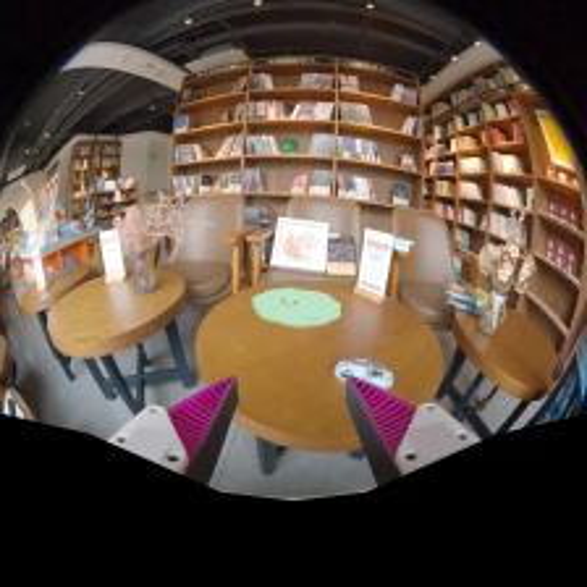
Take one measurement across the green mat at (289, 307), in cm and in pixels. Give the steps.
Real size ≈ 23.8 cm
Edge pixels: (255, 307), (339, 307)
Size in the image = 339 - 255 = 84 px
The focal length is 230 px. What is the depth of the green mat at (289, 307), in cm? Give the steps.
Distance = focal length × real size / size in the image = 230 × 23.8 / 84 = 65.2 cm
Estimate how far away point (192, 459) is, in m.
0.065
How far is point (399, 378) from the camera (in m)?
0.394
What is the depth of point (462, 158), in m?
2.098
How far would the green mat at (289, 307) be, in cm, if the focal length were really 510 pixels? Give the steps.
Distance = focal length × real size / size in the image = 510 × 23.8 / 84 = 144.5 cm
